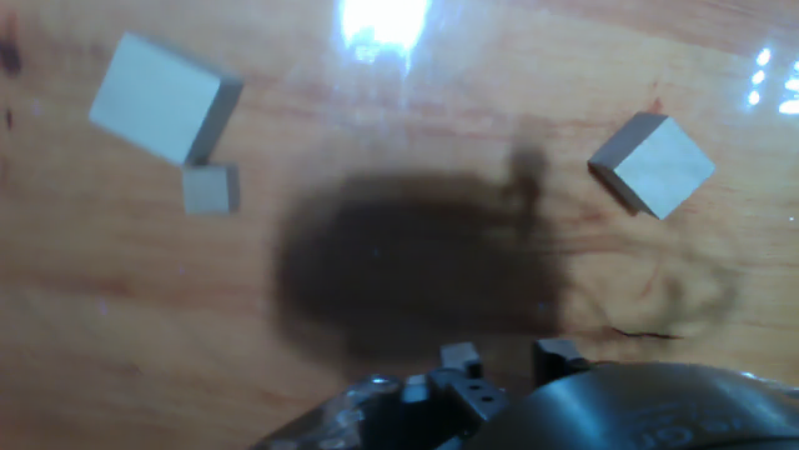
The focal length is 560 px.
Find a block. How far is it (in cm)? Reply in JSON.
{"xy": [167, 98], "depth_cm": 33.1}
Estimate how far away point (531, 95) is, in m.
0.400
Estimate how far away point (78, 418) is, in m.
0.444
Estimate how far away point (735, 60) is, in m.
0.401
